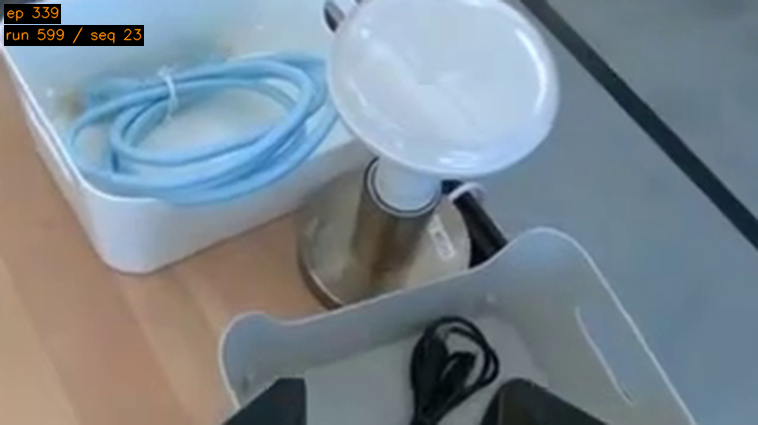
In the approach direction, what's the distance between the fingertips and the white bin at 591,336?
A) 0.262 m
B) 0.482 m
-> A) 0.262 m
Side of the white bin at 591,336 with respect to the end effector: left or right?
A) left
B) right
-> B) right
